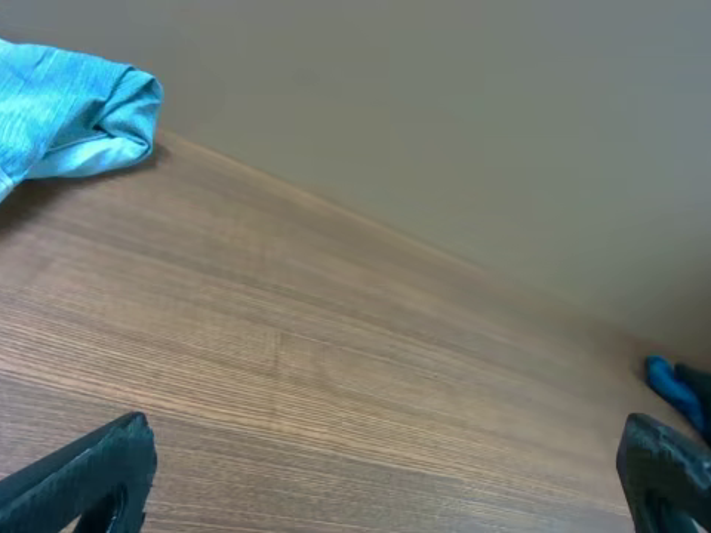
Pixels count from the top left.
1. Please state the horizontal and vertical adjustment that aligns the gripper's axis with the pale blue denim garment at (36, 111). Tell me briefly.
Shift it 26.1 cm to the left and 2.2 cm up.
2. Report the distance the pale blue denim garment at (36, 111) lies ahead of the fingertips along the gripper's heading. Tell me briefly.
29.3 cm in the pointing direction.
